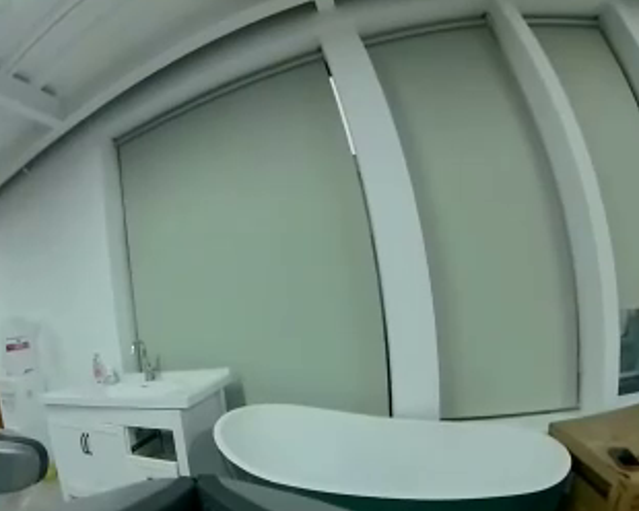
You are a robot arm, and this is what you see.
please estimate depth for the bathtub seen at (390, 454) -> That's 1.21 meters.
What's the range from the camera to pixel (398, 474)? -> Close to 1.15 meters.
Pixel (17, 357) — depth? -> That's 1.47 meters.
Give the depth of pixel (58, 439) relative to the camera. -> Close to 1.04 meters.
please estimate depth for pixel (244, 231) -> Approximately 1.74 meters.
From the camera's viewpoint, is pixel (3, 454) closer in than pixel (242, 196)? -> yes
